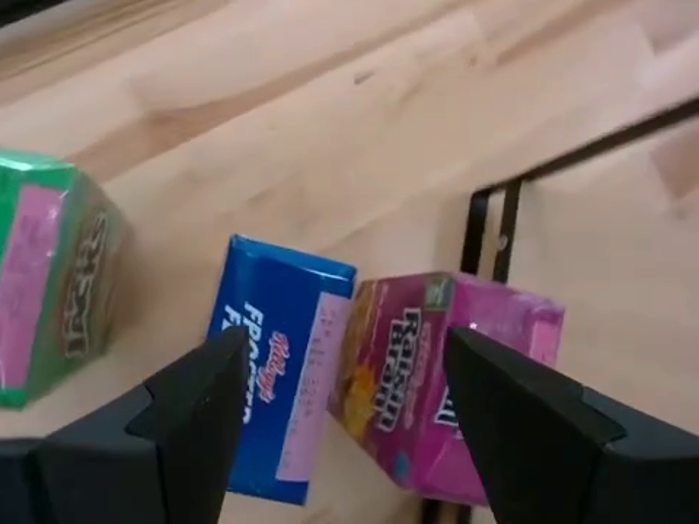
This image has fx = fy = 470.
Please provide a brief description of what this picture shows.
The picture shows a robotic gripper positioned above a wooden surface on which several small, colorful packaged boxes have been placed.
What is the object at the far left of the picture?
It is a small green box with a pink label on it.
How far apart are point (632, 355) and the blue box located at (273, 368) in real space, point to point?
21.9cm
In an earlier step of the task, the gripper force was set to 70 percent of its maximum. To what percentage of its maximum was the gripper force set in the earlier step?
The gripper force was set to 70 percent of its maximum.
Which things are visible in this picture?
Three small boxes, two dark gripper fingers, a wooden surface and black strips are visible.
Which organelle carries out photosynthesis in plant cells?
The chloroplast
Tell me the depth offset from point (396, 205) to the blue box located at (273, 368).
-15.2cm
